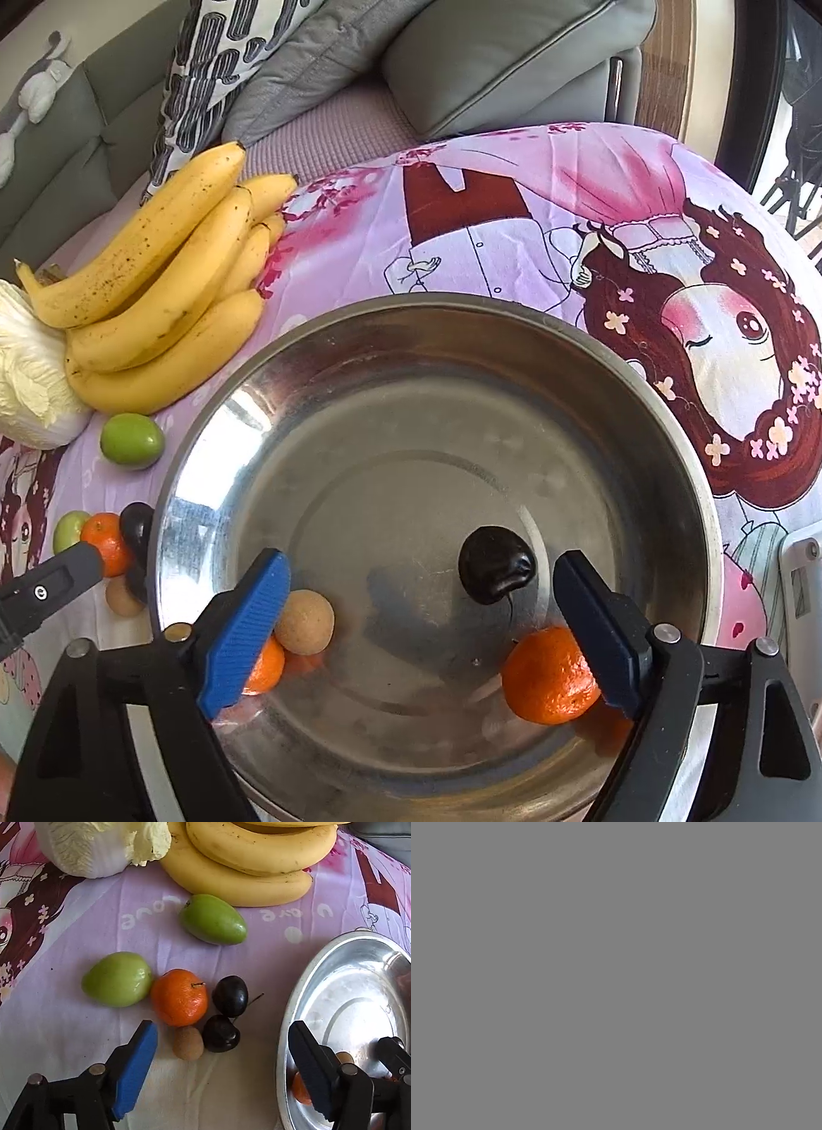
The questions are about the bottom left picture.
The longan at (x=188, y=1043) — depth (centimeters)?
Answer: 15.2 cm
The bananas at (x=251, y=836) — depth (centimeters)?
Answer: 16.4 cm
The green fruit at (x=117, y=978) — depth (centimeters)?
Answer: 14.2 cm
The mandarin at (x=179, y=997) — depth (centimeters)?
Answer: 14.7 cm
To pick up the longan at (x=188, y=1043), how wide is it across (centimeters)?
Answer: 2.2 cm
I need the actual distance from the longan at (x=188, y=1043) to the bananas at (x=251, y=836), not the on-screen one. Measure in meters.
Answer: 0.168 m
